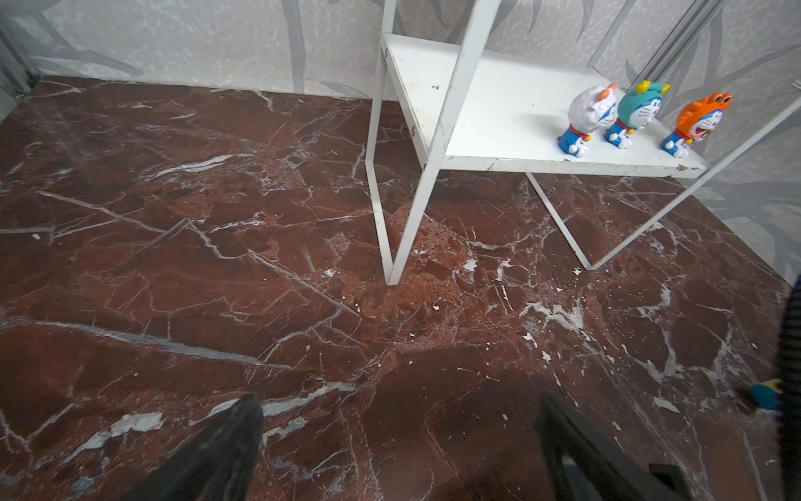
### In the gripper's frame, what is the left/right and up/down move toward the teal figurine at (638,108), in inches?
right by 8 inches and up by 3 inches

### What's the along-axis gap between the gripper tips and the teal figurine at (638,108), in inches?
7 inches

